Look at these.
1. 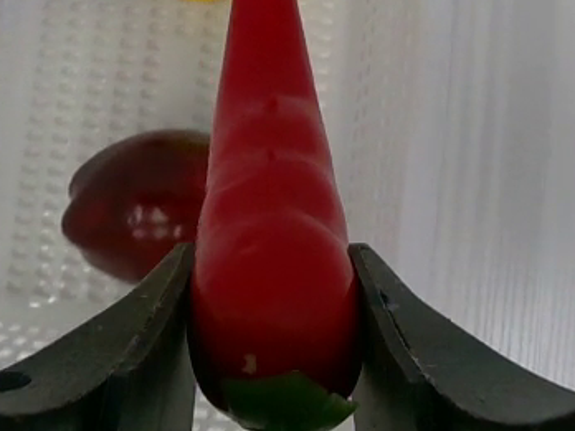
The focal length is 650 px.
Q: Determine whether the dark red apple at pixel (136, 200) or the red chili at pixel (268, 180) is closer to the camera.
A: the red chili
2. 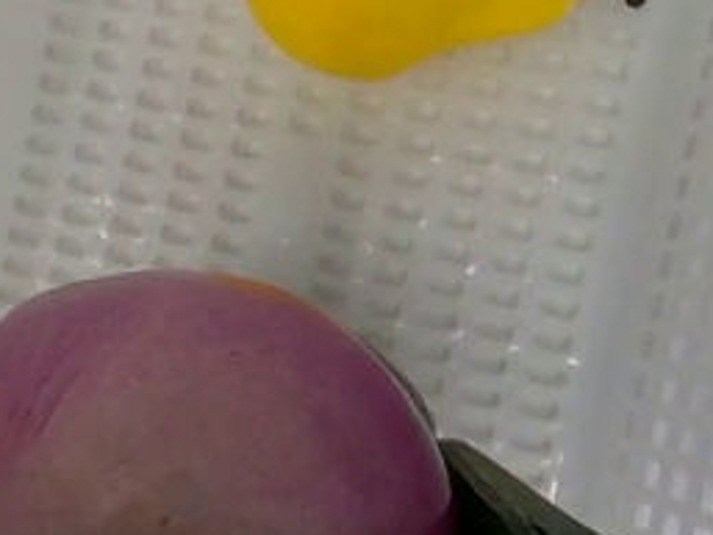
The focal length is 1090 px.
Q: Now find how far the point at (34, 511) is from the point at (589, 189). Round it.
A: Straight line: 0.23m.
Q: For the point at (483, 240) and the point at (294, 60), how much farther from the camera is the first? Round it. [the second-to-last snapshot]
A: Approximately 0.18m.
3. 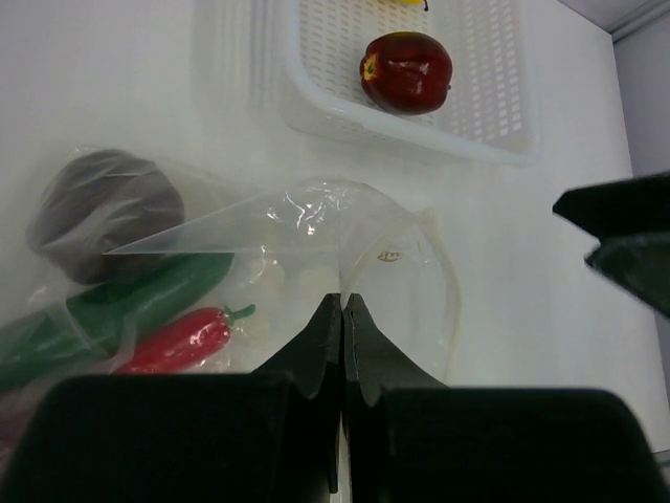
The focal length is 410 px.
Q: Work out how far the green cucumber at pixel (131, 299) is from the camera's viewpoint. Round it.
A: 0.26m.
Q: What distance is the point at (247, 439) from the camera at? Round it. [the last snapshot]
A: Estimated at 0.03m.
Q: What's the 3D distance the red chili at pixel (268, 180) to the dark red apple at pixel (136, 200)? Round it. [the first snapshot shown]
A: Looks like 0.16m.
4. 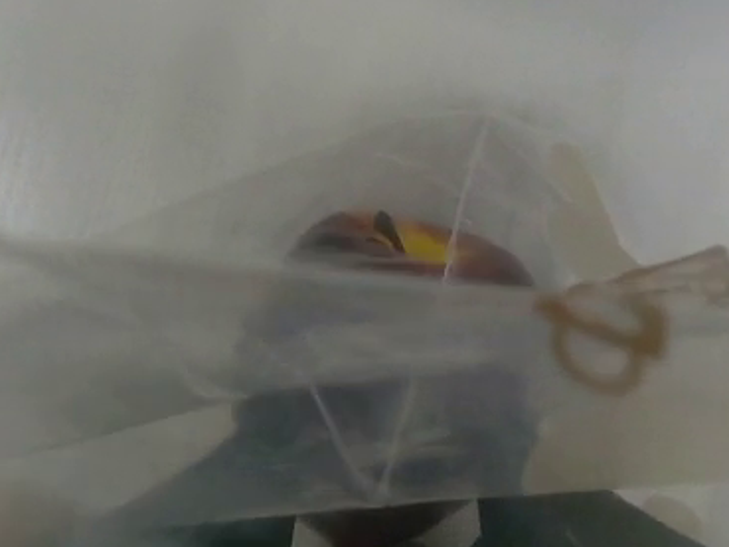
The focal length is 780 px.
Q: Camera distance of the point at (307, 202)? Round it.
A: About 0.23m.
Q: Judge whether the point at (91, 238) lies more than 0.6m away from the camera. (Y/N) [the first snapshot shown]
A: N
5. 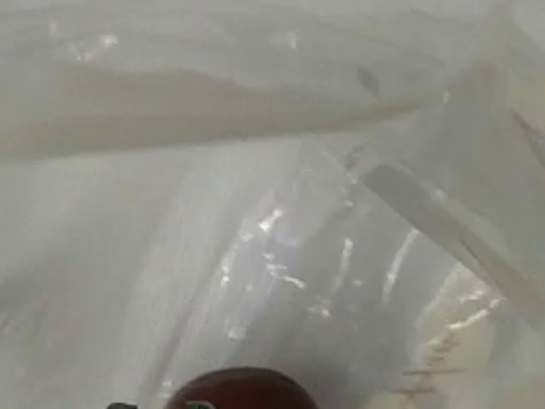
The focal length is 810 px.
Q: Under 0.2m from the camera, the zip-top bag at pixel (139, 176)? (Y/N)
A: N
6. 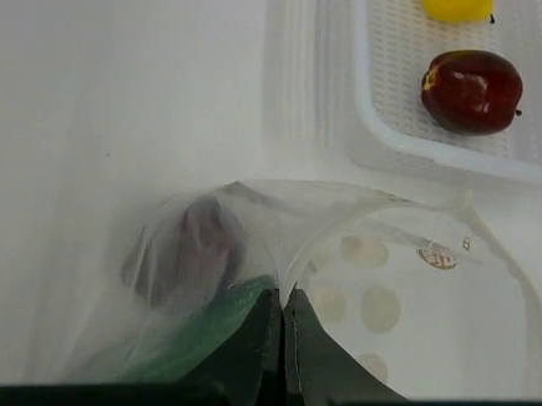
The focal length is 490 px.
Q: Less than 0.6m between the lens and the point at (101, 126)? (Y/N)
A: Y
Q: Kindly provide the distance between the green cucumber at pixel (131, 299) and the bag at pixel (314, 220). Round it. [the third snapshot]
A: I'd say 0.17m.
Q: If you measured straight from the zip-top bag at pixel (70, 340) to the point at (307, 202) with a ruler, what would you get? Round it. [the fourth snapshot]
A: About 0.08m apart.
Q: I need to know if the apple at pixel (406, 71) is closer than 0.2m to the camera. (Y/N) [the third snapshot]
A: N
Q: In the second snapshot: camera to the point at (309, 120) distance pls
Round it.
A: Roughly 0.31m from the viewpoint.
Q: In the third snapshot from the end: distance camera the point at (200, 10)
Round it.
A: Depth: 0.23m.
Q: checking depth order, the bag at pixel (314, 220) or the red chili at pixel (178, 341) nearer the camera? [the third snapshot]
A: It looks like the red chili is nearer.
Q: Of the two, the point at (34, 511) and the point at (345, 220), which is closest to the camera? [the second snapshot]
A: Pretty sure it's the point at (34, 511).
